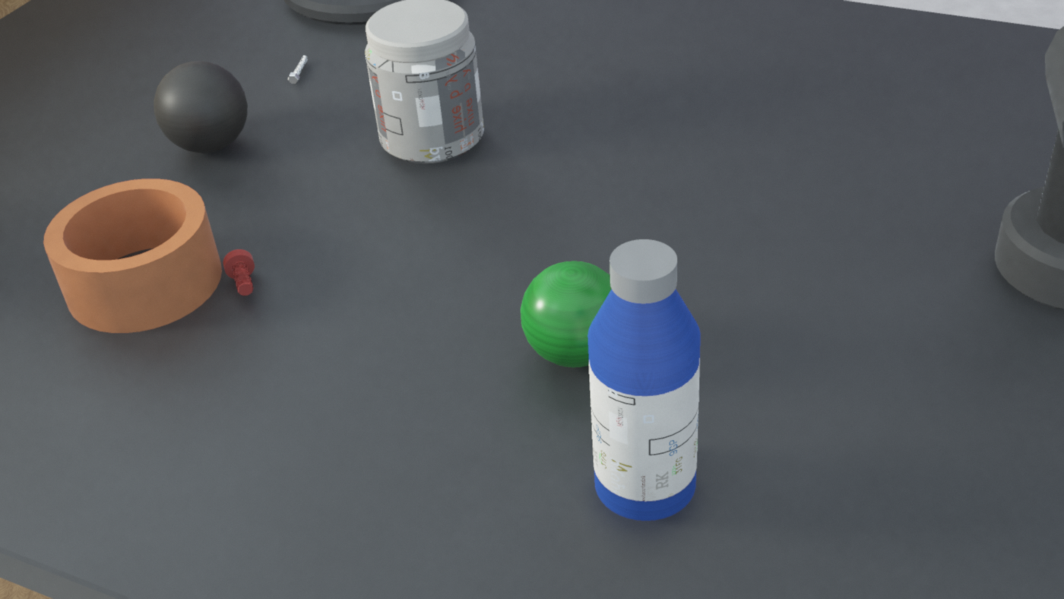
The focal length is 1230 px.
What's the z-distance of the jar located at (424, 80) from the camera?
=> Its depth is about 83.8 centimeters.
Is the bolt located at (296, 74) farther from the camera than point (199, 291)?
=> Yes.
Guess how far the ball located at (564, 311) is from the lens.
=> Estimated at 67.1 centimeters.
Please determine whether point (959, 122) is closer to the camera than the bottle located at (644, 386).
=> No.
Need the closer of point (450, 51) and point (639, 33) to the camera.
=> Point (450, 51) is closest.
Depth of point (241, 117) from the viewer?
=> About 89.7 centimeters from the camera.
Let me know whether point (404, 110) is farther from the camera than 65 centimeters.
=> Yes.
Is point (92, 232) more than 40 centimeters from where the picture was taken?
=> Yes.
